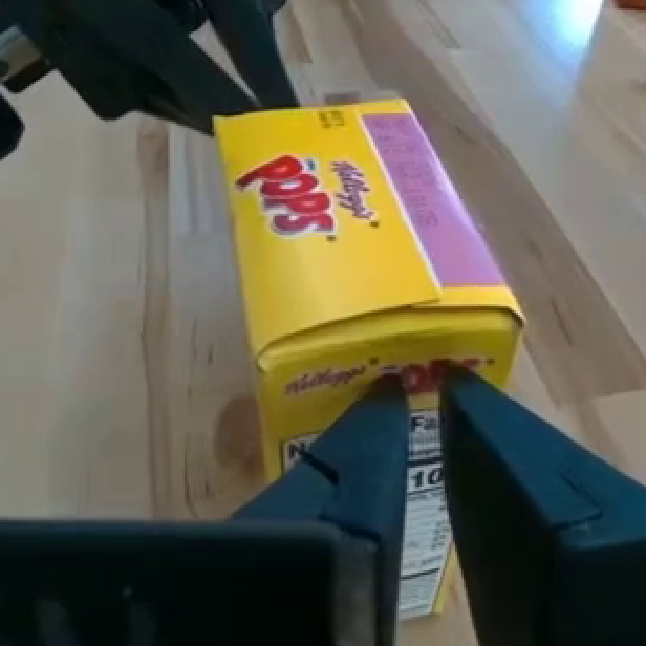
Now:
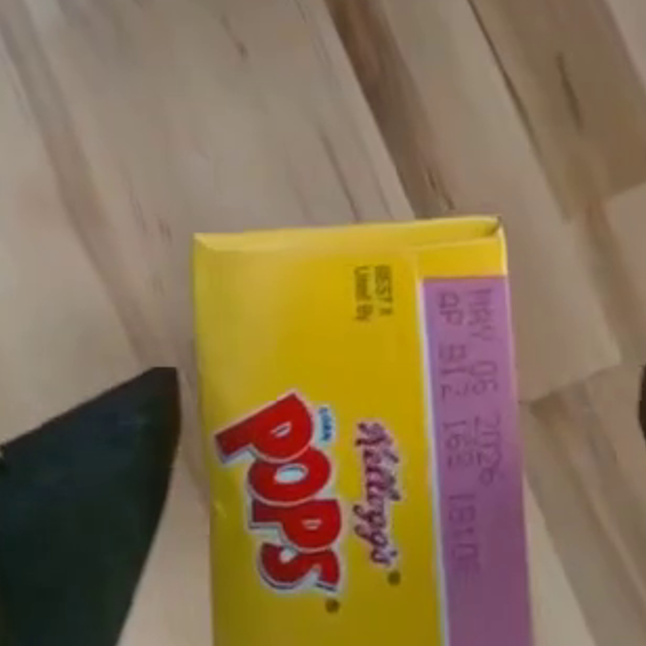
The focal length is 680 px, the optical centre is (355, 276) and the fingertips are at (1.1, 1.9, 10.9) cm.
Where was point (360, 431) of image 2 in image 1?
[334, 165]
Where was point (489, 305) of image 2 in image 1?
[405, 124]
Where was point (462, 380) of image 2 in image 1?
[396, 147]
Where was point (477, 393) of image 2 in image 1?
[409, 152]
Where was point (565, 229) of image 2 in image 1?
[558, 413]
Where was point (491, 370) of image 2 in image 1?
[415, 145]
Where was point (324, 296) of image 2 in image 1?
[307, 122]
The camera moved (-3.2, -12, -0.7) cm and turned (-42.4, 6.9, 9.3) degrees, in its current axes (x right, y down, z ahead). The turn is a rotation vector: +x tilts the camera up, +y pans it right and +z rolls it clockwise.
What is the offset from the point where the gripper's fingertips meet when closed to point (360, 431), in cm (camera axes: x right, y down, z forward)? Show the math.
Match in image 1: (334, 165)
Lens distortion: small
Without the rotation = (334, 165) rotated by (42.4, -6.9, -9.3) degrees = (121, -572)
Shift in y = -572 - 431 = -1003 px
Pixels from centre = -572 - 276 = -848 px
Depth = (focal length * move down - pixels from centre * move ahead) / shift = (680 * (-12) - (-848) * (-0.7)) / (-1003) = (-8160 - 593.6) / (-1003) = -8753.6 / (-1003) = 8.7 cm
Right of the camera = (x - centre x) * depth / focal length = (360 - 355) * 8.7 / 680 = 0.1 cm
Down from the camera = (y - centre y) * depth / focal length = (431 - 276) * 8.7 / 680 = 2.0 cm
Offset = (right, down, depth) - fingertips = (0.1, 2.0, 8.7) - (1.1, 1.9, 10.9) = (-1.0, 0.1, -2.2) cm
Would the fingertips close on that exact spot? yes
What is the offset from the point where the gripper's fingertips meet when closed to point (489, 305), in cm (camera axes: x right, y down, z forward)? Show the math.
Match in image 1: (405, 124)
Lens distortion: small
Without the rotation = (405, 124) rotated by (42.4, -6.9, -9.3) degrees = (218, -697)
Shift in y = -697 - 305 = -1002 px
Pixels from centre = -697 - 276 = -973 px
Depth = (focal length * move down - pixels from centre * move ahead) / shift = (680 * (-12) - (-973) * (-0.7)) / (-1002) = (-8160 - 681.1) / (-1002) = -8841.1 / (-1002) = 8.8 cm
Right of the camera = (x - centre x) * depth / focal length = (489 - 355) * 8.8 / 680 = 1.7 cm
Down from the camera = (y - centre y) * depth / focal length = (305 - 276) * 8.8 / 680 = 0.4 cm
Offset = (right, down, depth) - fingertips = (1.7, 0.4, 8.8) - (1.1, 1.9, 10.9) = (0.6, -1.5, -2.1) cm
Would the fingertips close on that exact spot? no
